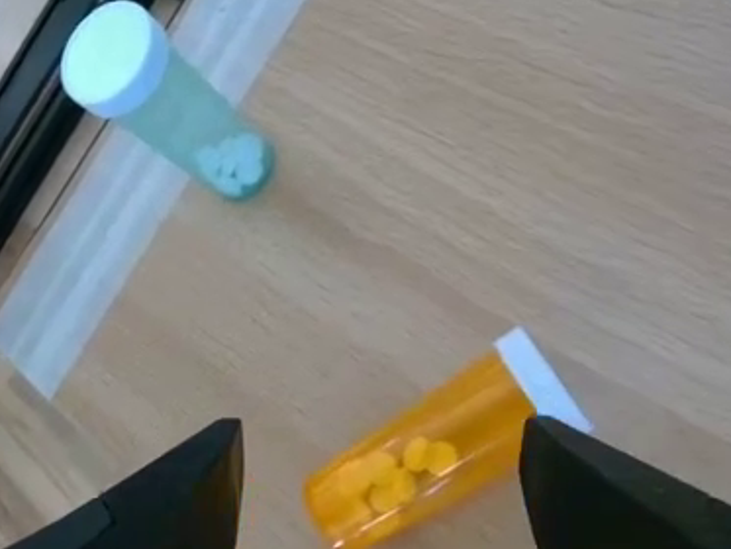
Input: teleop check: sideways distance from claw to the orange bottle at (436, 453)? [centimeters] Reply in plain English.
Output: 1.4 centimeters right to line up with the orange bottle at (436, 453).
Input: Alignment to the teal bottle at (167, 100), two components please: lateral and vertical. [centimeters] Reply in plain English.
Output: Approximately 4.9 centimeters left and 5.6 centimeters up.
Input: Camera frame question: should the TCP go up or down to point at the orange bottle at (436, 453)? Reply in plain English.
Output: Down, in its own frame.
Input: how much further forward from fingertips to the orange bottle at (436, 453)
[centimeters] Reply in plain English.
Output: About 2.9 centimeters along the axis.
